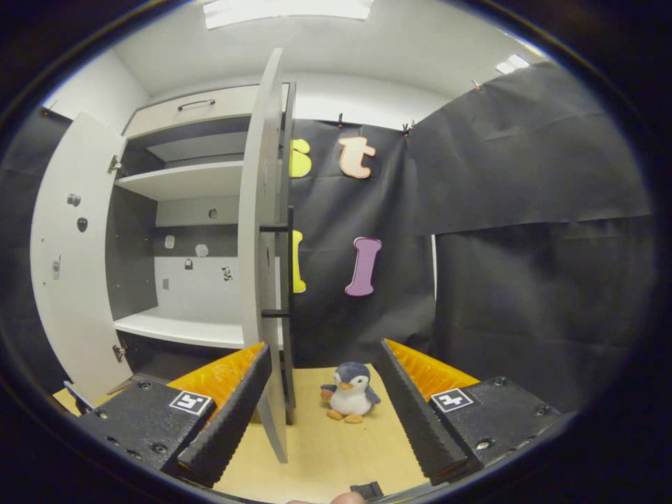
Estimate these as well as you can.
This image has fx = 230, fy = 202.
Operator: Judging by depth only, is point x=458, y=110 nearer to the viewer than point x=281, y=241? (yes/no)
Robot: No.
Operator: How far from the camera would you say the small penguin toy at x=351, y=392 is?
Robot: Roughly 613 mm.
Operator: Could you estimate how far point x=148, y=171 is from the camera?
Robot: Roughly 513 mm.
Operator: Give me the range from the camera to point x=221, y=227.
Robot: Roughly 704 mm.
